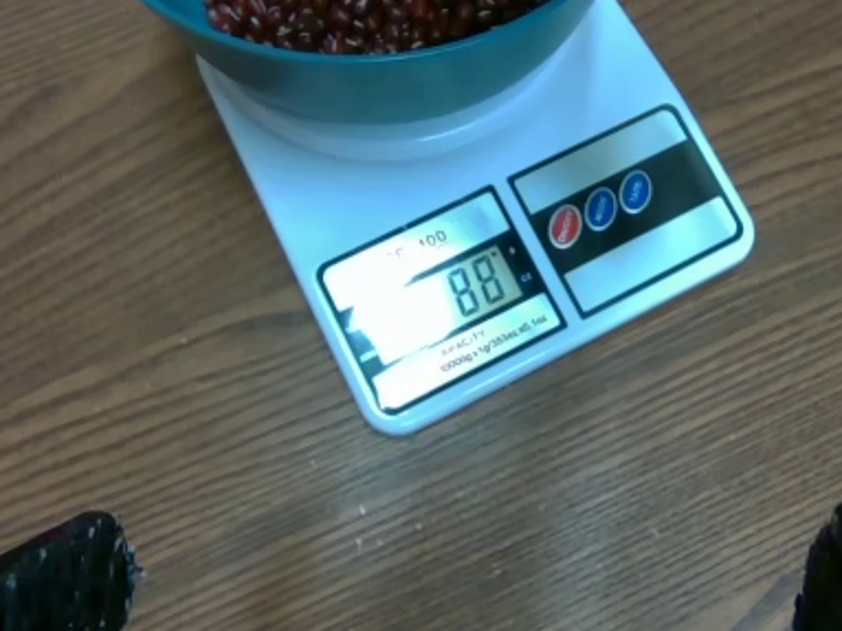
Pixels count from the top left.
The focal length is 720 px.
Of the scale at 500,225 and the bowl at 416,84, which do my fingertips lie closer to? the bowl
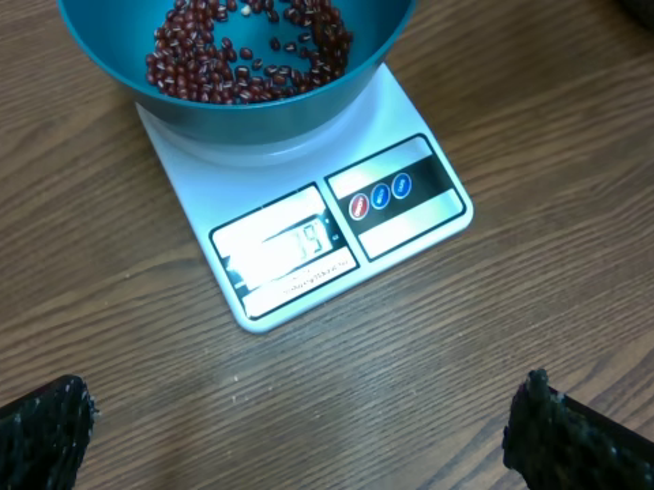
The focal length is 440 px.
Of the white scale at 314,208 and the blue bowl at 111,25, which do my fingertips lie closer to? the white scale
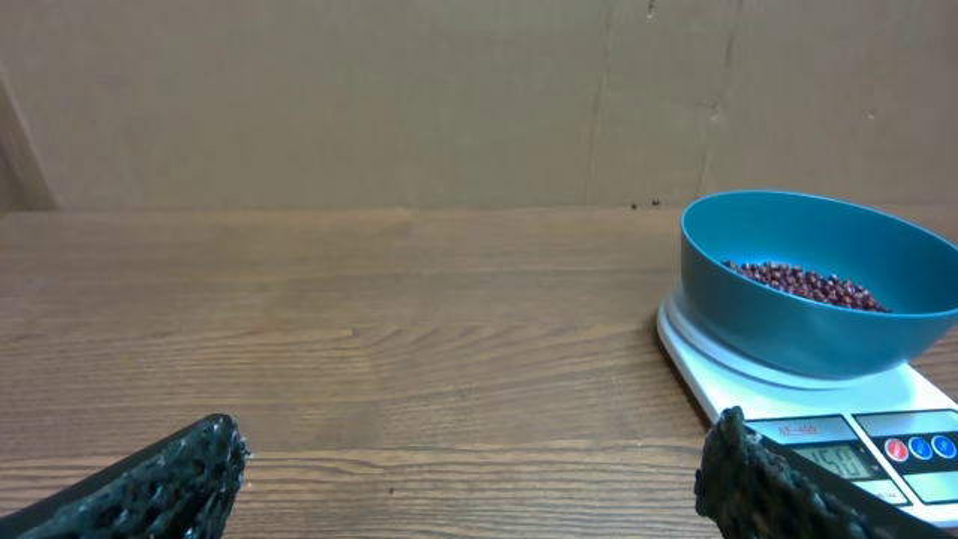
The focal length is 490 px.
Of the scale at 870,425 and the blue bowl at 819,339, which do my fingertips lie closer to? the blue bowl
